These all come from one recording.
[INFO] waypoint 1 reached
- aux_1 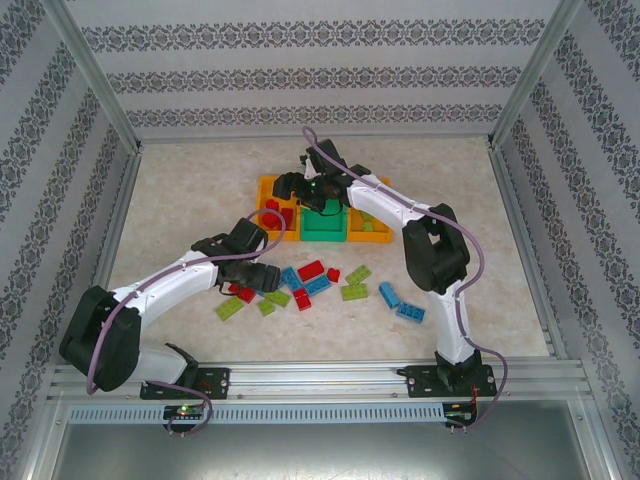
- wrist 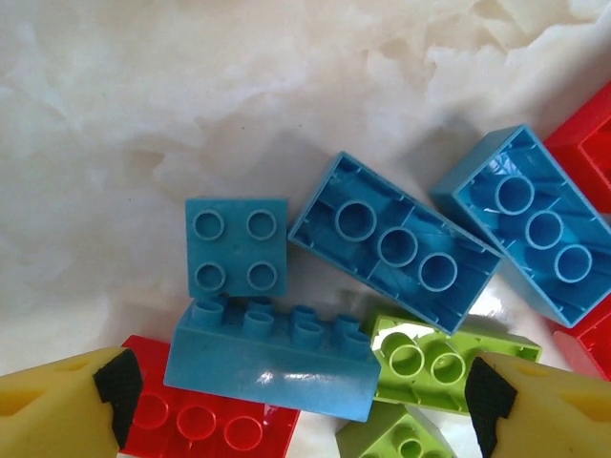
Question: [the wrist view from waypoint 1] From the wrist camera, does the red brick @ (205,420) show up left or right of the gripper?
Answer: left

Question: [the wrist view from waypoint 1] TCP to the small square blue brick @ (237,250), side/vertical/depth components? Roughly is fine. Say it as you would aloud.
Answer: left two centimetres, up one centimetre and forward three centimetres

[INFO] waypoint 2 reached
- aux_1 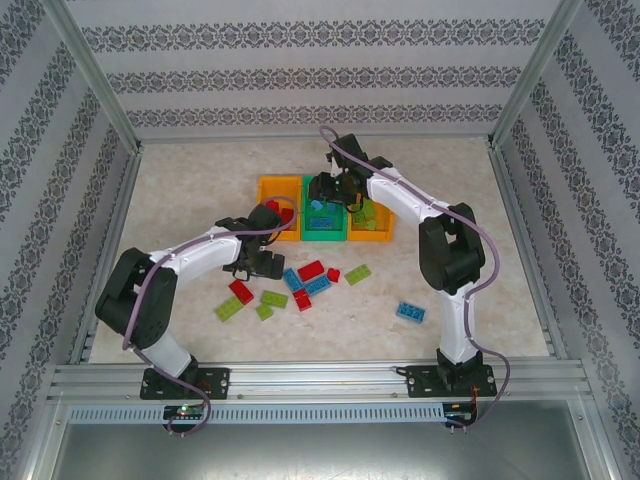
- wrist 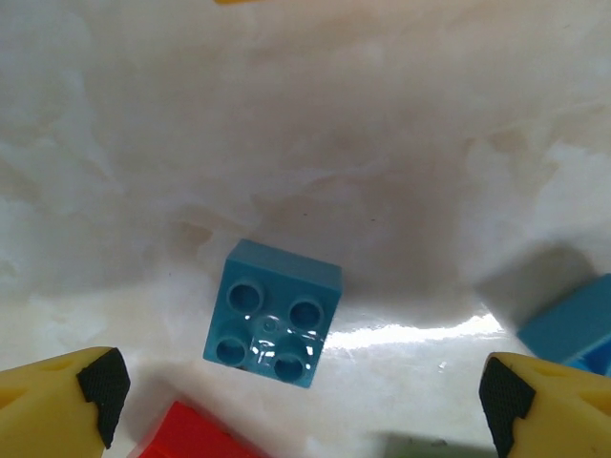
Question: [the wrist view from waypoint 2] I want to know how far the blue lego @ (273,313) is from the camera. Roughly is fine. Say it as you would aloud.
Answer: ten centimetres

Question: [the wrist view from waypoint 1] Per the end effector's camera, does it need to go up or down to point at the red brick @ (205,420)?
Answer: down

